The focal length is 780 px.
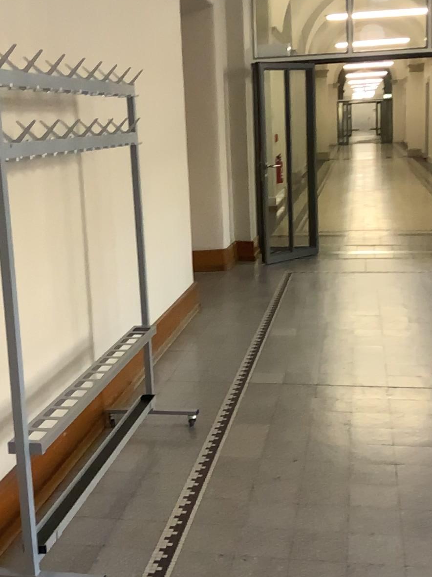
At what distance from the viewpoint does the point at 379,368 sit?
4.73 metres

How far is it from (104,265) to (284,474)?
4.89 ft

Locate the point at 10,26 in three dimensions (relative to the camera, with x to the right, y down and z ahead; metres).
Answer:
(-0.84, -1.06, 3.07)

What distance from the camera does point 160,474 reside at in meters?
3.54

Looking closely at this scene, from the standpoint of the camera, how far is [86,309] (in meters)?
3.98

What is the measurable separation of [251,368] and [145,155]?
1.50 meters

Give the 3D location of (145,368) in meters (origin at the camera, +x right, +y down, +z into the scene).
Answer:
(-0.42, 0.47, 4.67)

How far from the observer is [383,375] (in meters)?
4.61

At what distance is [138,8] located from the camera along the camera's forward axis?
4.72 metres

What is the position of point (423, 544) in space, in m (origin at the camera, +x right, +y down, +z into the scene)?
(0.75, 0.92, 2.89)

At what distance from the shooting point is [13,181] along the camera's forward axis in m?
3.27

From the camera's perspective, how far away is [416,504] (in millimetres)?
3177

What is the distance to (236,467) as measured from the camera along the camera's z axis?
3583 mm

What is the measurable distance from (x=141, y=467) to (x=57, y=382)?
0.54 metres

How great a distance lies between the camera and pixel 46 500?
326 centimetres
